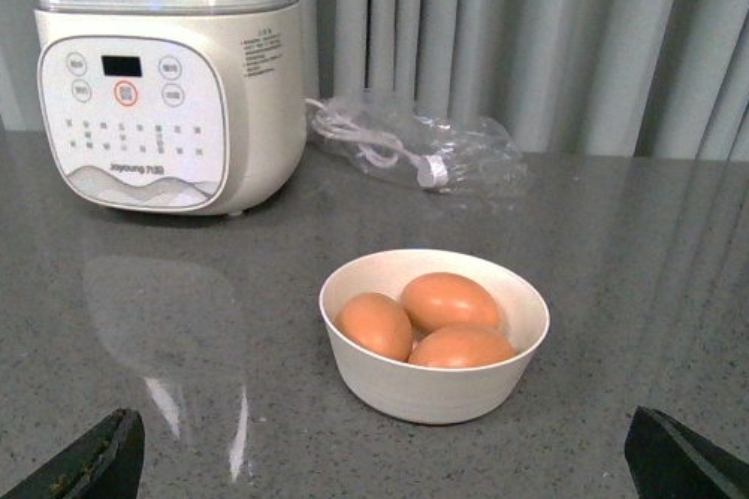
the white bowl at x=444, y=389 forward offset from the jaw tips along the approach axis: 14 centimeters
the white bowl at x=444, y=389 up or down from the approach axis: down
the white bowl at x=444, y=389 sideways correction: 5 centimeters right
